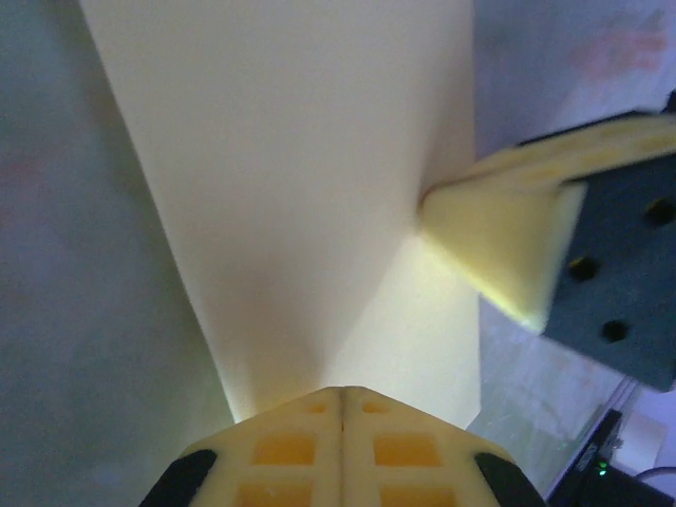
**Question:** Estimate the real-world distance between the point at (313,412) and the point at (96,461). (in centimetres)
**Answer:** 3.7 cm.

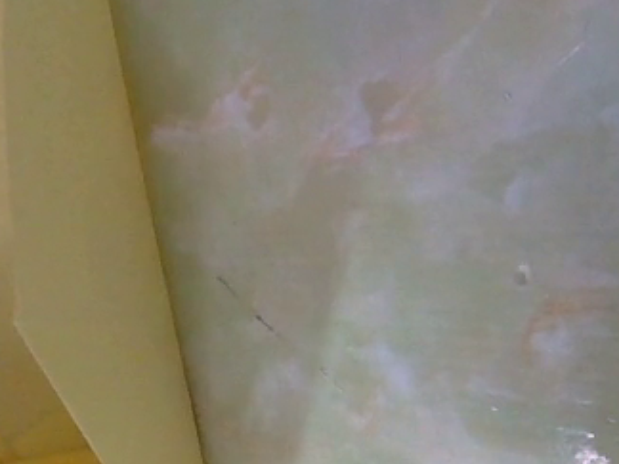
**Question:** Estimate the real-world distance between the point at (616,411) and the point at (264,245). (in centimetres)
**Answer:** 7.1 cm.

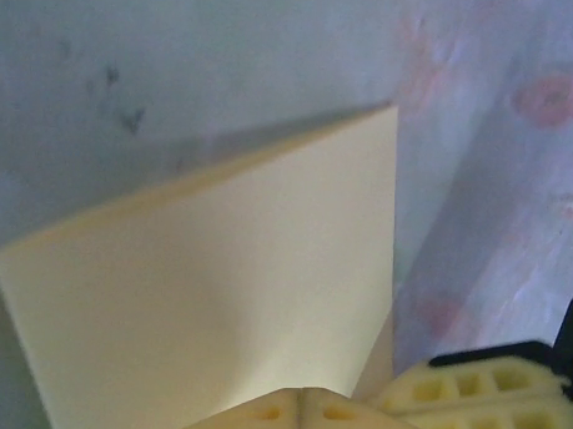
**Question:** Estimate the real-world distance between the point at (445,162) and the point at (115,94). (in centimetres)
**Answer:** 11.1 cm.

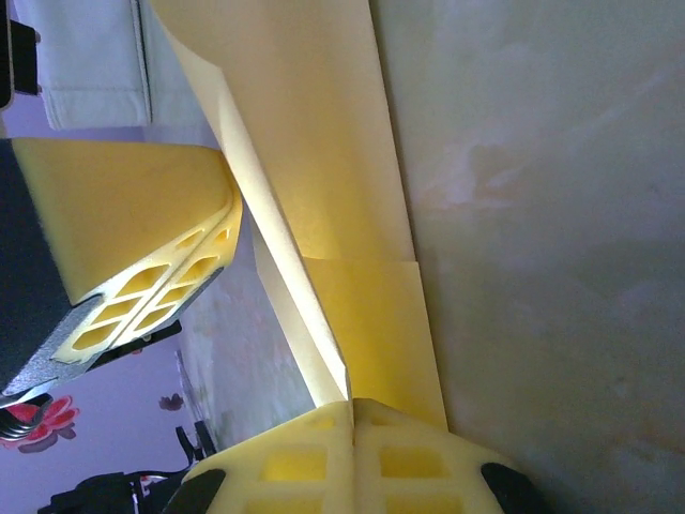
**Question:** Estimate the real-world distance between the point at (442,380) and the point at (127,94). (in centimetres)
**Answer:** 44.5 cm.

